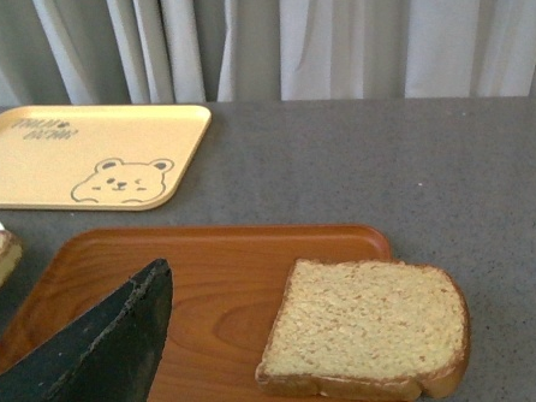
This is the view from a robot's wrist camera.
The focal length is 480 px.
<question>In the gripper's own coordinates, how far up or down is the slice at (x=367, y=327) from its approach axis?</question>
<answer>20.7 centimeters down.</answer>
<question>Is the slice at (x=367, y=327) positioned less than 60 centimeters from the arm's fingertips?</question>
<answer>Yes.</answer>
